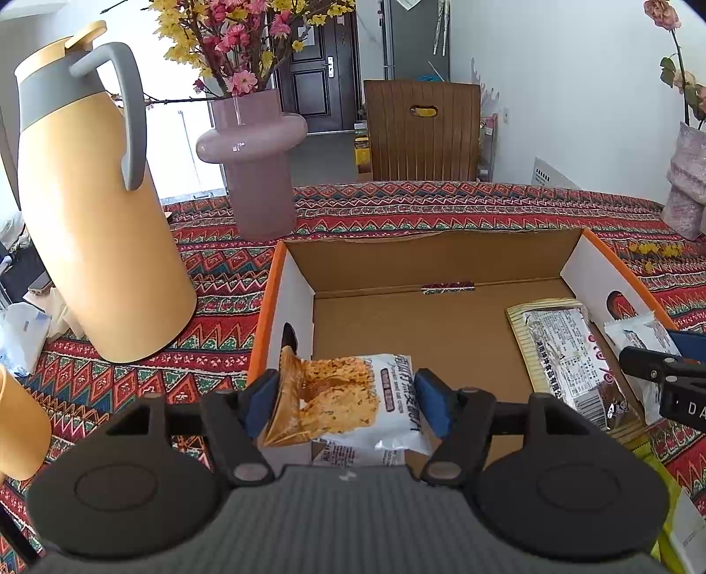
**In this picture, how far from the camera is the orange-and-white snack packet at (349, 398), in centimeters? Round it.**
14 centimeters or so.

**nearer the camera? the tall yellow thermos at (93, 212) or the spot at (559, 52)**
The tall yellow thermos at (93, 212) is nearer the lens.

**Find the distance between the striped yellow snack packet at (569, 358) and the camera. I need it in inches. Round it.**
Around 9 inches.

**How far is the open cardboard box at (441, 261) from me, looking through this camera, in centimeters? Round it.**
31 centimeters, roughly.

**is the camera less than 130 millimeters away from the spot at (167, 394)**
no

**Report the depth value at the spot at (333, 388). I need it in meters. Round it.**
It's roughly 0.14 meters from the lens.

